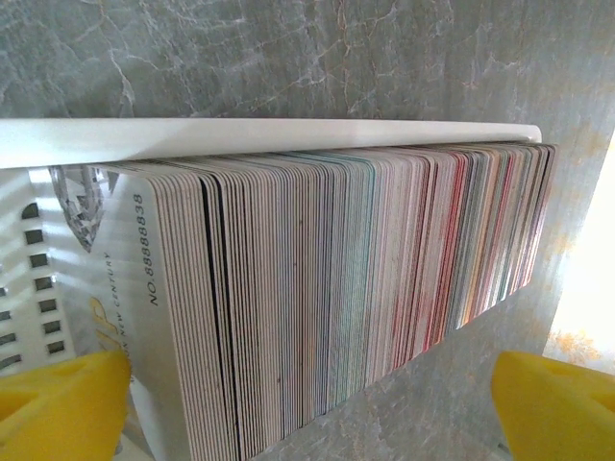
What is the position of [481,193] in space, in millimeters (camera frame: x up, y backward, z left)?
(14, -153, -70)

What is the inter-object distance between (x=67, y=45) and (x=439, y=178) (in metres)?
0.117

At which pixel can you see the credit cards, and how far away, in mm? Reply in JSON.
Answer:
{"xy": [336, 288], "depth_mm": 109}

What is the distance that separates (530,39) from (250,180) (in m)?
0.274

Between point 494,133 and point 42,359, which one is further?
point 494,133

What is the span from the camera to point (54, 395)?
68 millimetres

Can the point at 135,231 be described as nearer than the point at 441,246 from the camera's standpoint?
Yes

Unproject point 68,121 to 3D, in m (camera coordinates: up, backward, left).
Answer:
(0.020, -0.069, 0.045)

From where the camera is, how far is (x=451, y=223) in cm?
14.3

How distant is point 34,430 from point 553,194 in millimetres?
446

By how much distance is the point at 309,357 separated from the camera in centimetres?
11.0

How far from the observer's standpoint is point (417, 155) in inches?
4.83

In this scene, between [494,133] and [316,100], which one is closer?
[316,100]

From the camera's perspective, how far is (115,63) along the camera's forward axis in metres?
0.106

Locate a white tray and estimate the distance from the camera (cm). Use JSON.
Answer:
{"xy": [269, 134], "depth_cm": 9.7}

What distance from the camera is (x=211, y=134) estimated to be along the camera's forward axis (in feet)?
0.287

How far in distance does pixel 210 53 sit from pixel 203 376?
0.099 metres

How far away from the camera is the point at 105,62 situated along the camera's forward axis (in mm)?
104

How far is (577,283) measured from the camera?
0.536 m
